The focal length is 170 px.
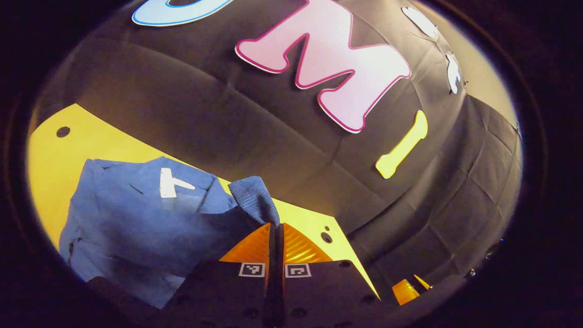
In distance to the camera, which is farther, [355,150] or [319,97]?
[355,150]

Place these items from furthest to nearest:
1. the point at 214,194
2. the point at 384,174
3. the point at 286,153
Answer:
the point at 384,174 → the point at 286,153 → the point at 214,194

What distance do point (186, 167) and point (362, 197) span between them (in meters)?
0.620

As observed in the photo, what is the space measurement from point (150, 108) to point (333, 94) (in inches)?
16.08

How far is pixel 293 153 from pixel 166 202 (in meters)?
0.312

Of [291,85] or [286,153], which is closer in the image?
[291,85]

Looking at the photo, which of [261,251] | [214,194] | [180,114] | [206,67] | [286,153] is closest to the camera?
[261,251]

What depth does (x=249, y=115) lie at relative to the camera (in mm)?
326

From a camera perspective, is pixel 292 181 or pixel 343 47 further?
pixel 292 181

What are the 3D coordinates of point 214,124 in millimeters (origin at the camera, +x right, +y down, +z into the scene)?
(-162, -98, 317)

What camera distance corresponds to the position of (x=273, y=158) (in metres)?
0.404

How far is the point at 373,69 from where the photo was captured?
30.6cm

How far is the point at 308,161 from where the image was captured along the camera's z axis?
432 mm

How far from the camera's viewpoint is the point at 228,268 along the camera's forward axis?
64 millimetres

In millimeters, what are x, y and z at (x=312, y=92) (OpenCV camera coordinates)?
(48, -174, 325)

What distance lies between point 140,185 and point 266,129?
303 mm

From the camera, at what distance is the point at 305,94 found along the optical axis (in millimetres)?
325

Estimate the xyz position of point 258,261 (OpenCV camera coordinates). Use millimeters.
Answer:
(-17, 64, 79)

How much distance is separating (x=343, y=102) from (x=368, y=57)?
155 mm

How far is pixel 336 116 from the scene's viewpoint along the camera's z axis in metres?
0.366

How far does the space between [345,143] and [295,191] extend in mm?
214

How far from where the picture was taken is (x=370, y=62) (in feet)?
0.969

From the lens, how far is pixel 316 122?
0.369m
